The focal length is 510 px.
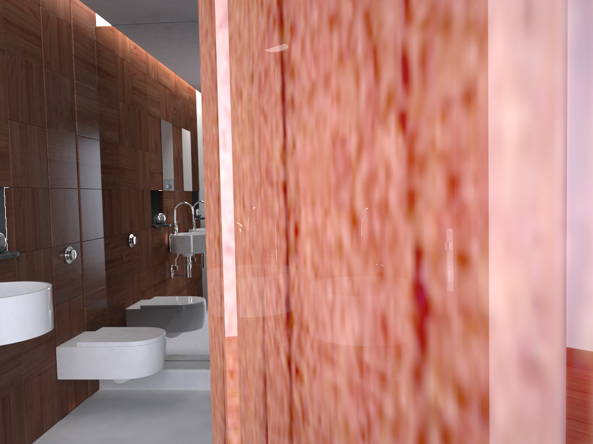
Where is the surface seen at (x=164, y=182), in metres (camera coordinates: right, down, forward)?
(-0.85, -0.26, 3.32)

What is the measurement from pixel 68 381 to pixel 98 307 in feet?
1.70

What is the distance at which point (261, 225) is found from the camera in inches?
15.8

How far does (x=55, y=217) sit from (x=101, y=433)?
3.82ft

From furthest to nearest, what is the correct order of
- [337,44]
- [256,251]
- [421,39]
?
[256,251], [337,44], [421,39]

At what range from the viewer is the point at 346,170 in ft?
0.85

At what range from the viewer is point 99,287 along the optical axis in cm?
328

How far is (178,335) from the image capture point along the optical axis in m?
3.37

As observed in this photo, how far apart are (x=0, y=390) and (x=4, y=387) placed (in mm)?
29

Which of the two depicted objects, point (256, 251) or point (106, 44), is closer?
point (256, 251)

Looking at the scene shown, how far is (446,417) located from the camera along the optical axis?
19 cm

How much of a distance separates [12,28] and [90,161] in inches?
36.4

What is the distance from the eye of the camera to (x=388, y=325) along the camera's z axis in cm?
23

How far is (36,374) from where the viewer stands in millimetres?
2592

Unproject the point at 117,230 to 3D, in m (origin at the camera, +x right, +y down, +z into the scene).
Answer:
(-1.17, 0.06, 3.36)

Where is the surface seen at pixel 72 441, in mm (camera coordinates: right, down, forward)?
(-1117, 1097, 2564)

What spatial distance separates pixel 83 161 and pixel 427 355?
127 inches

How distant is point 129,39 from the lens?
10.8ft

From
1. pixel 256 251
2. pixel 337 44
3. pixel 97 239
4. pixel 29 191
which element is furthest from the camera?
pixel 97 239

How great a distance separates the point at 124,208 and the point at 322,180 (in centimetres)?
326

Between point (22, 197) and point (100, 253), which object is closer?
point (22, 197)

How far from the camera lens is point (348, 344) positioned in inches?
10.4

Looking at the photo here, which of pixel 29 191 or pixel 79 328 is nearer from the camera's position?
pixel 29 191
